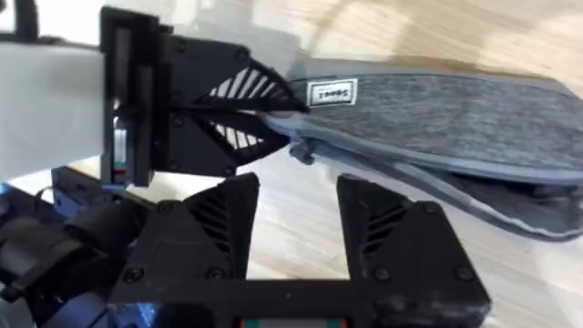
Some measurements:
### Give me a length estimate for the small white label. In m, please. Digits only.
0.036

